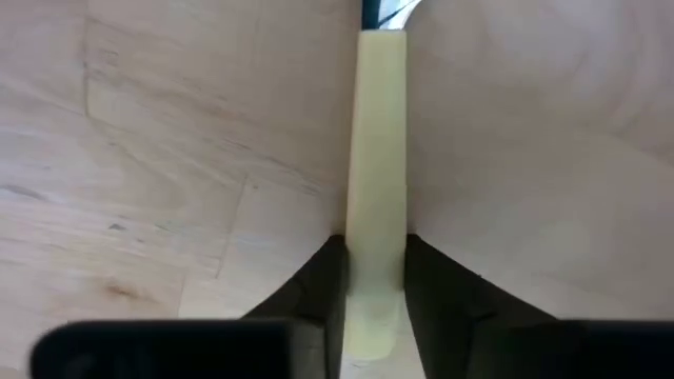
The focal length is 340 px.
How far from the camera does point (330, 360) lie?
6.7 cm

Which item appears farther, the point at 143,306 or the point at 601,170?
the point at 143,306

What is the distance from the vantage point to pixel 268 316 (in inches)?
2.31

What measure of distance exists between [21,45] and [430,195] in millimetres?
94

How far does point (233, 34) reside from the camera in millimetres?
66

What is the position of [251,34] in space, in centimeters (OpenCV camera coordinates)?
(-1.7, -3.1, 6.6)

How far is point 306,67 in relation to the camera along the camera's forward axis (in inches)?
2.74

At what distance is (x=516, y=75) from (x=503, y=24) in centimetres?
1.1

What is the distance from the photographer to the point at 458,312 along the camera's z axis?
0.211ft

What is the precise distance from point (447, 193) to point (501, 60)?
33 millimetres

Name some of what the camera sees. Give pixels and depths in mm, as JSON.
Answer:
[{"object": "pale-yellow-handled knife", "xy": [376, 125], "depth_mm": 77}]

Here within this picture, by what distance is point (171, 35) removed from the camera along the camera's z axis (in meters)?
0.066

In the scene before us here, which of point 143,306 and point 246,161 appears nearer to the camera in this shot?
point 246,161

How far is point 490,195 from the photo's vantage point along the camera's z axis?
0.086 metres

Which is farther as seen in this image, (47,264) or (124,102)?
(47,264)

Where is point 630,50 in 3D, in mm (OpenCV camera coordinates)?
(58, -28, 67)

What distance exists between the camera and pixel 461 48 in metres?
0.067
